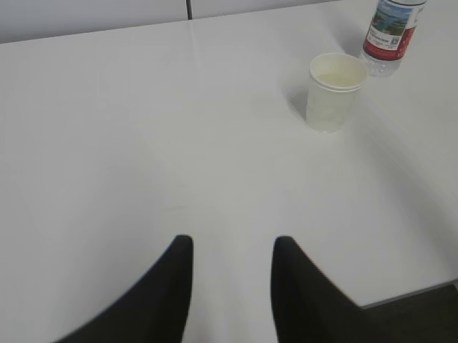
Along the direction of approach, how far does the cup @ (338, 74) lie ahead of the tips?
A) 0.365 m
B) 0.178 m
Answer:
A
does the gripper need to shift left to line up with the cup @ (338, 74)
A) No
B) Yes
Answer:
A
